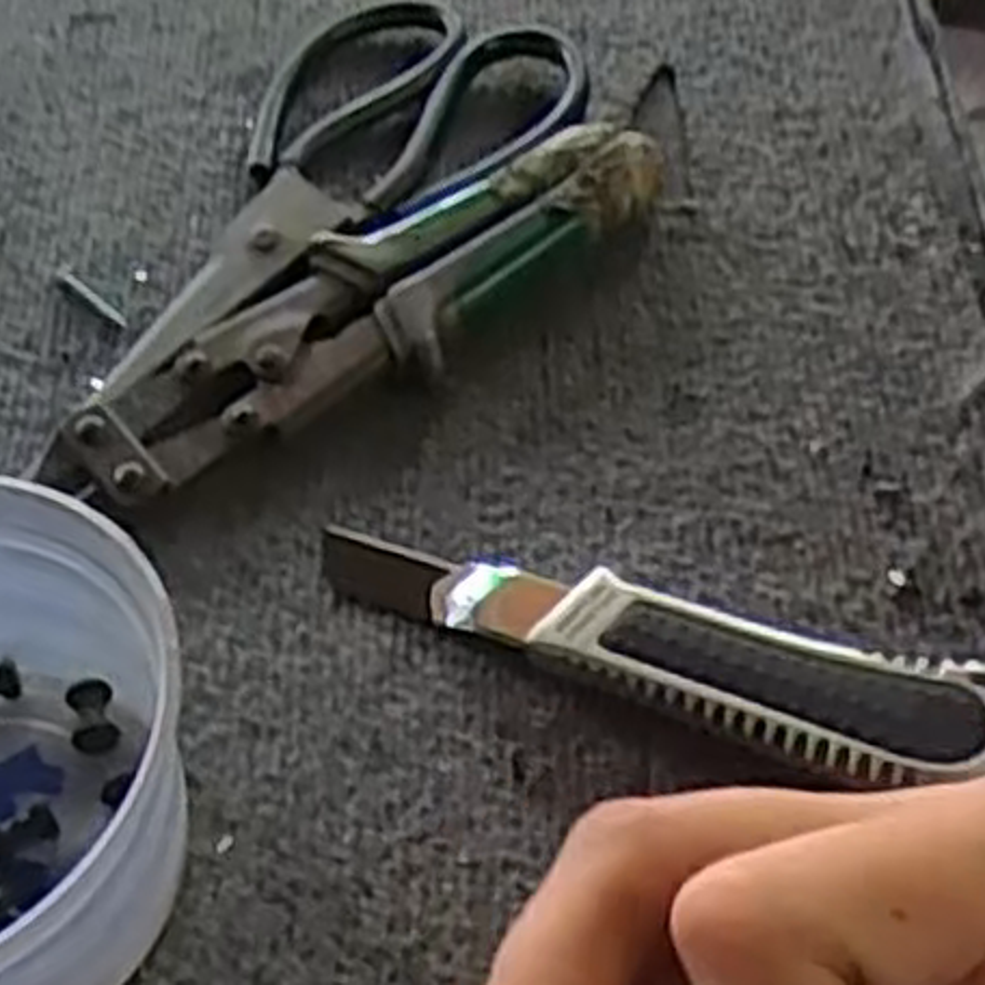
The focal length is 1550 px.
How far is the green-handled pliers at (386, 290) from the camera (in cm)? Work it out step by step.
Edges: (34, 471), (658, 192)
Real span across the view ≈ 19.5 cm
Span in the image = √((658 - 34)² + (471 - 192)²) = 684 px
Distance from the camera = focal length × real span / span in the image = 1550 × 19.5 / 684 = 44.2 cm
